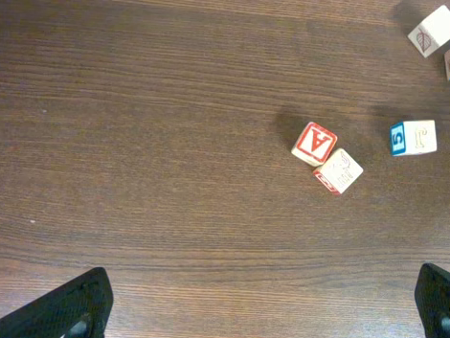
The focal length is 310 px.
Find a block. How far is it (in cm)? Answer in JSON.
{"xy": [440, 25], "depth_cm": 30.2}
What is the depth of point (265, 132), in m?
0.316
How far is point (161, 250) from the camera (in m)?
0.300
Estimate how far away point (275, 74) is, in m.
0.321
